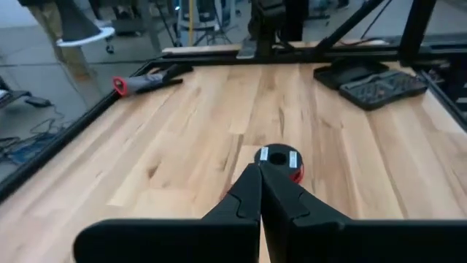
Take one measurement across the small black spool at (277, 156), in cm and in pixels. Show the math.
True size ≈ 7.1 cm
Edges: (260, 148), (303, 169)
Size in the image = sqrt((303 - 260)^2 + (169 - 148)^2) = 48 px
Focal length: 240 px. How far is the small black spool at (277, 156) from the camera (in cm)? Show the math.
Depth = focal length * true size / size in the image = 240 * 7.1 / 48 = 35.5 cm
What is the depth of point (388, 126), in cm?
42.6
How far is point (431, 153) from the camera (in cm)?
36.7
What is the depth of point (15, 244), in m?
0.33
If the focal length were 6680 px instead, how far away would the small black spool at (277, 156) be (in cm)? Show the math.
Depth = focal length * true size / size in the image = 6680 * 7.1 / 48 = 988.1 cm
